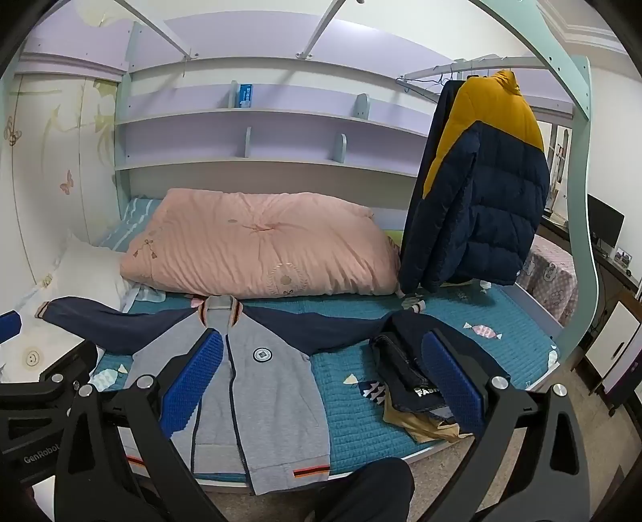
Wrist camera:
Of the two, pixel x=340, y=66 and pixel x=450, y=172, the farther is pixel x=340, y=66.
Looking through the camera, pixel x=224, y=82 is about 39.2 inches away.
Looking at pixel x=220, y=141 and pixel x=452, y=223, the camera sits closer to pixel x=452, y=223.
